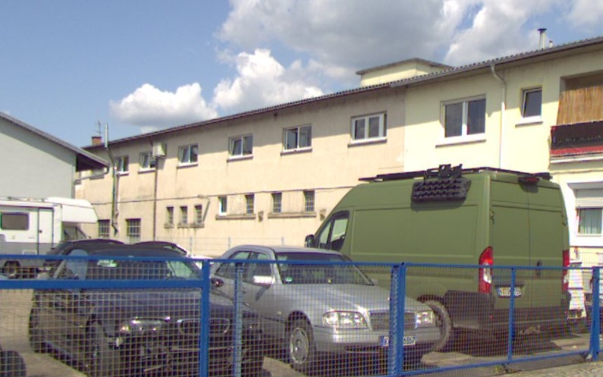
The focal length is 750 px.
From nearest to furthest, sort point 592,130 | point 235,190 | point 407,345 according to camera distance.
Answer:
point 407,345 < point 592,130 < point 235,190

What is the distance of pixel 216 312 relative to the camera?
277 inches

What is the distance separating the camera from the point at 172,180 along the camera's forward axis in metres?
39.5

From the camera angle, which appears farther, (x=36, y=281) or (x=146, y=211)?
(x=146, y=211)

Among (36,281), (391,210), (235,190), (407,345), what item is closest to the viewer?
(36,281)

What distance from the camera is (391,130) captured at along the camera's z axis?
2743 centimetres

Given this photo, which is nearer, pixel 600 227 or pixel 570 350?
pixel 570 350

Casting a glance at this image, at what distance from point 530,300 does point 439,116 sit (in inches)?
620

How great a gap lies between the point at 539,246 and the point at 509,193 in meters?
0.98

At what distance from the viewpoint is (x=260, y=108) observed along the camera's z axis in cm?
3279

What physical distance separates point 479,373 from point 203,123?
28.7 metres

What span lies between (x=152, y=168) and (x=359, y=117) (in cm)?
1616

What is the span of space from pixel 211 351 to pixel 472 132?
18.8 meters

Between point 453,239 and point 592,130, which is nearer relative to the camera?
point 453,239

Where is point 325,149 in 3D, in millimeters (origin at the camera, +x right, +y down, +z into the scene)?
(981, -1460, 30230)

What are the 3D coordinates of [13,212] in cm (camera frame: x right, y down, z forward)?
(-1001, 81, 2647)

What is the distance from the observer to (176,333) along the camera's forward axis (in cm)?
688

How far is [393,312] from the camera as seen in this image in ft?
24.7

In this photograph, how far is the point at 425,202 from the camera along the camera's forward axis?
11.0 metres

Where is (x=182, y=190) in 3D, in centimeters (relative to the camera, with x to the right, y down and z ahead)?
(-606, 12, 3865)

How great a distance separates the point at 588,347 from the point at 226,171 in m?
26.9

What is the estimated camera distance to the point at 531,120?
899 inches

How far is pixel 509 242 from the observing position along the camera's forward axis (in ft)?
33.8
